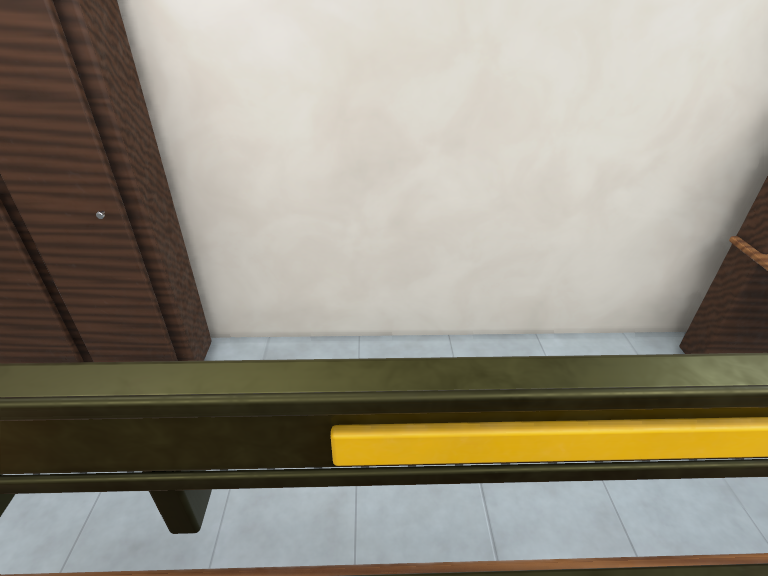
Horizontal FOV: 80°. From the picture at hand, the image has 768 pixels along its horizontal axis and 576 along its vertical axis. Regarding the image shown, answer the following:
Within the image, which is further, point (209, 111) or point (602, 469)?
point (209, 111)

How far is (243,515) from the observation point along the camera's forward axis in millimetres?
1724

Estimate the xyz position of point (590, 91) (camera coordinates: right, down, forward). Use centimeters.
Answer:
(83.2, -79.2, 184.1)

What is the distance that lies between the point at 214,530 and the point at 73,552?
478mm

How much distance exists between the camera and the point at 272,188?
2039 millimetres

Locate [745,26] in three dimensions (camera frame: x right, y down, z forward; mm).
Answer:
(1363, -986, 1723)

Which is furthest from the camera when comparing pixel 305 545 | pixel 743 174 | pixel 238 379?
pixel 743 174

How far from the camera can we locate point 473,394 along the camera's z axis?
2.162 feet

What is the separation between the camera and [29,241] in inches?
71.66

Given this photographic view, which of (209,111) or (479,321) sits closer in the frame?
(209,111)

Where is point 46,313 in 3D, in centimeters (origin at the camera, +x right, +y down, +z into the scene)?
(-145.3, 11.0, 196.7)

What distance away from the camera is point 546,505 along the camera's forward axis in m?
1.769

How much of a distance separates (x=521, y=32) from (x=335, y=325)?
5.291ft

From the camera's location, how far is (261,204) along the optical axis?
6.830 ft

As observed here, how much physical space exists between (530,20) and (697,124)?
87.2 cm

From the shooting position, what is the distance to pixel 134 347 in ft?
6.874

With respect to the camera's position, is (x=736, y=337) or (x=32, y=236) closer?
(x=32, y=236)

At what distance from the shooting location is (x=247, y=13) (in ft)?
5.412

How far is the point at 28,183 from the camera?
1.630m

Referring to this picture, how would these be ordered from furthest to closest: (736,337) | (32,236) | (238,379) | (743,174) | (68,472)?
(736,337), (743,174), (32,236), (68,472), (238,379)

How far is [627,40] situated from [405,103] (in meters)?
0.868

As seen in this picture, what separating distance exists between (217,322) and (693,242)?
2481 millimetres

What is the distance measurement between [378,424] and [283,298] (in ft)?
5.833
